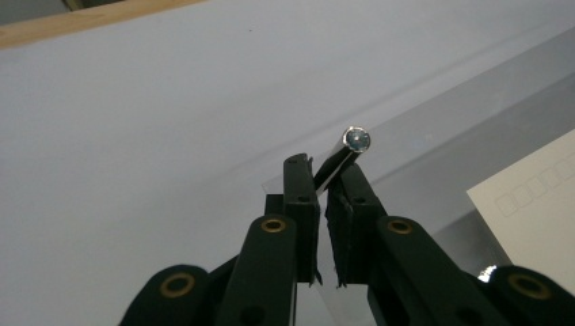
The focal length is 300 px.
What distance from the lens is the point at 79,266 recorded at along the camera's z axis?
6.13 inches

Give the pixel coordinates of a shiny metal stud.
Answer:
(355, 140)

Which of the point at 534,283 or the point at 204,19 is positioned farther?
the point at 204,19

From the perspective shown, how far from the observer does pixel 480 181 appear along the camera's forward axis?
0.642ft

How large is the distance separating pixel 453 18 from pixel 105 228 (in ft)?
1.132

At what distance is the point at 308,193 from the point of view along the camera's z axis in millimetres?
84

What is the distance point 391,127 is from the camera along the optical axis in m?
0.215

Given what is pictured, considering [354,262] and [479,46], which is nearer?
[354,262]

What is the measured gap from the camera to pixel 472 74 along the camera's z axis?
0.249 meters

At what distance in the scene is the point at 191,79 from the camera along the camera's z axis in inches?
8.99

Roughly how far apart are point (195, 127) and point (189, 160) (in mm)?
28

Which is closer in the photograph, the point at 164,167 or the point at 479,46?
the point at 164,167

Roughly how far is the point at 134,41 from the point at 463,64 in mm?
282

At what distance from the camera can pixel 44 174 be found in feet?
0.594

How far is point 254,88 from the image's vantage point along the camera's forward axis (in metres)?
0.226

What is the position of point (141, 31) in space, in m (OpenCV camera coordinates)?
(-0.127, -0.114, 0.254)

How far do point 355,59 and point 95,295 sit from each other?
243 mm

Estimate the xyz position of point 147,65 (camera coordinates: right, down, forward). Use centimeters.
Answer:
(-11.2, -7.7, 23.3)
